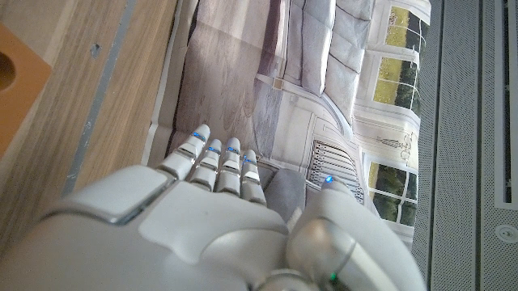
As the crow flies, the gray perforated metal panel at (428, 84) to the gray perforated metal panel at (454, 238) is 34.9 inches.
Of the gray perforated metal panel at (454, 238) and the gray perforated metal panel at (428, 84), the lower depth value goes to the gray perforated metal panel at (454, 238).
